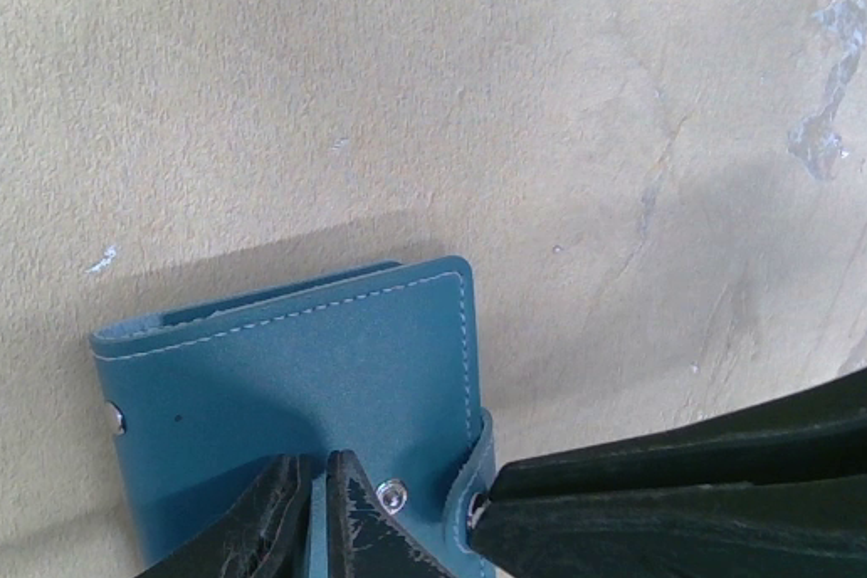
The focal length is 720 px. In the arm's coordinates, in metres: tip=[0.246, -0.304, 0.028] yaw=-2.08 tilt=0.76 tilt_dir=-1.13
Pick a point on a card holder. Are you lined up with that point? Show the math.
Card holder: at (304, 358)
Where the gripper would land, going straight down: (277, 436)
Offset right in the picture ≈ -0.001 m
Offset up in the picture ≈ 0.022 m
Picture right, in the arm's axes = (cos(yaw), sin(yaw)) = (cos(-2.08), sin(-2.08)) = (-0.487, -0.873)
Picture up, in the arm's axes = (-sin(yaw), cos(yaw)) = (0.873, -0.487)
Move = offset right · picture right + offset up · picture up = -0.001 · (-0.487, -0.873) + 0.022 · (0.873, -0.487) = (0.020, -0.010) m
Target = tip + move = (0.246, -0.304) + (0.020, -0.010) = (0.266, -0.314) m
Distance to move = √(0.020² + (-0.010)²) = 0.022 m
Lined up (within 0.02 m)? 0.022 ≥ 0.02, so no
